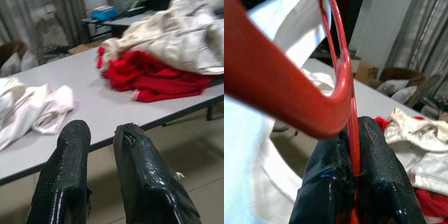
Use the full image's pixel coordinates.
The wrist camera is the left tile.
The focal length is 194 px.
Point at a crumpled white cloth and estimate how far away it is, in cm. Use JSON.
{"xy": [3, 114], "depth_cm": 38.1}
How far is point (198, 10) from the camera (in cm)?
48.4
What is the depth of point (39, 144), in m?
0.359
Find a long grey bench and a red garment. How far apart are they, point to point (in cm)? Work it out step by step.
Long grey bench: pixel (90, 105), depth ≈ 44.0 cm
Red garment: pixel (156, 77), depth ≈ 42.5 cm
Difference in the image plane ≈ 15.9 cm
Depth difference = 44.0 - 42.5 = 1.5 cm
Straight-line distance = √(difference in the image plane² + depth difference²) = √(15.9² + 1.5²) = 16.0 cm
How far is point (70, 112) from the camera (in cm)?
44.0
